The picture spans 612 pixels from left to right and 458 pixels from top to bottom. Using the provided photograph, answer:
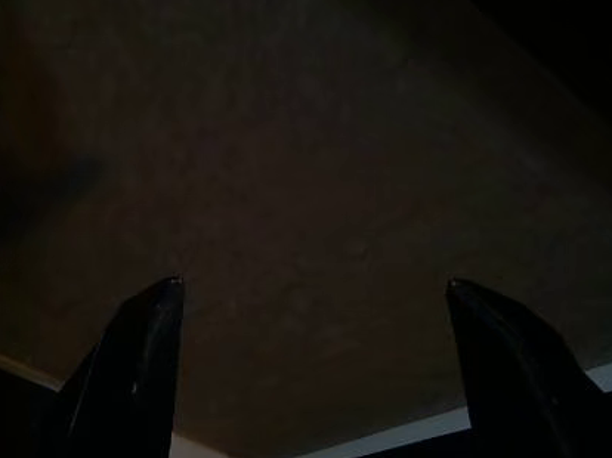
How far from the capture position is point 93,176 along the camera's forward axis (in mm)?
453

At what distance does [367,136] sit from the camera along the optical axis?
0.383 m

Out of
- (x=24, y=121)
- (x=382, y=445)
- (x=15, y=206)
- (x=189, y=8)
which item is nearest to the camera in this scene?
(x=189, y=8)

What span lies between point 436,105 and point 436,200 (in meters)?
0.077

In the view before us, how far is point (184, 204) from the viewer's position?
1.512ft

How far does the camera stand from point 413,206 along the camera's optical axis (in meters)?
0.420

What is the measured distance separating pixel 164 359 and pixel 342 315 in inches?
17.40

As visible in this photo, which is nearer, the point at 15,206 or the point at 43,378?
the point at 15,206

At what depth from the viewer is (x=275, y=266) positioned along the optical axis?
1.633 feet

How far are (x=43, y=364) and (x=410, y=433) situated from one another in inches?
18.08

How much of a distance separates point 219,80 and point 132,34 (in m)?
0.059

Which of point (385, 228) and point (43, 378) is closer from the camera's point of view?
point (385, 228)

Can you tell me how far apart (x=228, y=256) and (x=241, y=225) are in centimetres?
4.4

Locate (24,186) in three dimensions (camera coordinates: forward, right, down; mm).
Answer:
(471, -229, -35)

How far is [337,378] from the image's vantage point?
621 mm

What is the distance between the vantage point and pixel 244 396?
2.332 ft

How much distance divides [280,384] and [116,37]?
431 mm

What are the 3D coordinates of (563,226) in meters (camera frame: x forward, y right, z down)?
(0.411, 0.173, -0.002)

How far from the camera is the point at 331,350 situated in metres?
0.580

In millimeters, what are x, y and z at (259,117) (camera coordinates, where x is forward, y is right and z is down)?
(386, -30, -73)

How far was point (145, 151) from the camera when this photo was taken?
1.393ft

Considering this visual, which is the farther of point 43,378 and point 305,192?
point 43,378

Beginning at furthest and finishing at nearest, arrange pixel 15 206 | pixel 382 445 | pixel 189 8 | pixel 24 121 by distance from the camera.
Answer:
pixel 382 445, pixel 15 206, pixel 24 121, pixel 189 8
